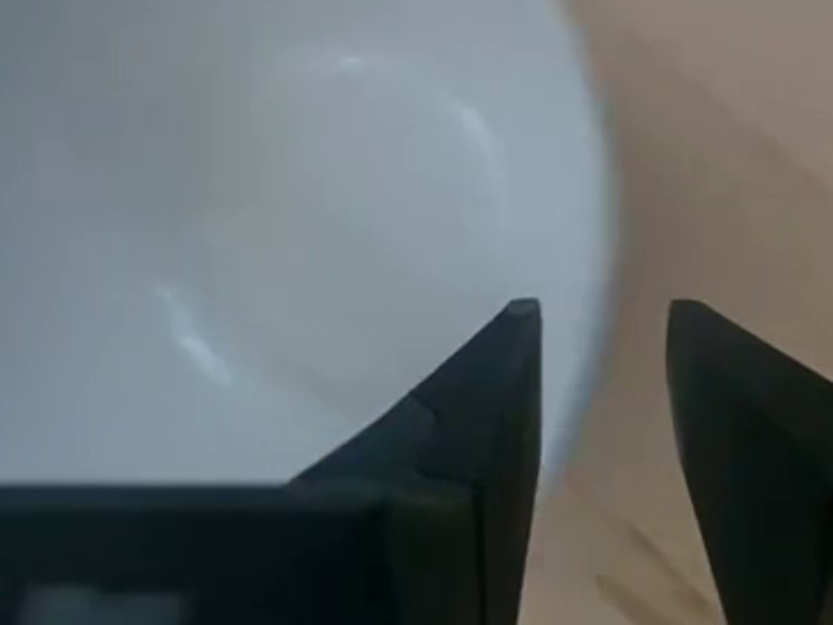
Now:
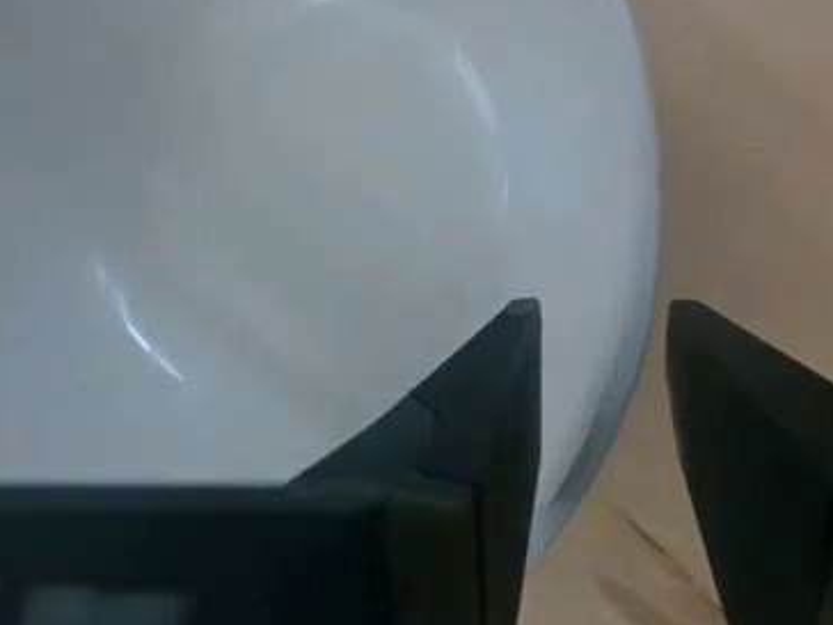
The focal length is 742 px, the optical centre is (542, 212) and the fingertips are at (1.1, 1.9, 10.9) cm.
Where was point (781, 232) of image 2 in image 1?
[752, 258]
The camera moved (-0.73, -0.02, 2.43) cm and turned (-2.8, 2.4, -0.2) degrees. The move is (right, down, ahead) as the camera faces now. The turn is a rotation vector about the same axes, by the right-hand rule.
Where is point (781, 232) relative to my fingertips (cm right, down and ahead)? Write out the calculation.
Same point in image 1: (752, 258)
Lens distortion: small
Corrected for the turn = (752, 258) rotated by (2.8, -2.4, 0.2) degrees = (718, 222)
Parallax in x = 718 - 781 = -63 px
Pixels from centre = 718 - 542 = 176 px
Depth = (focal length * move right - pixels from centre * move ahead) / parallax = (742 * (-0.73) - 176 * 2.43) / (-63) = (-541.66 - 427.68) / (-63) = -969.34 / (-63) = 15.4 cm
Right of the camera = (x - centre x) * depth / focal length = (781 - 542) * 15.4 / 742 = 5.0 cm
Down from the camera = (y - centre y) * depth / focal length = (232 - 212) * 15.4 / 742 = 0.4 cm
From the fingertips = (right, down, depth) - fingertips = (5.0, 0.4, 15.4) - (1.1, 1.9, 10.9) = (3.9, -1.5, 4.5) cm
Would closing now pinch that exact spot? no
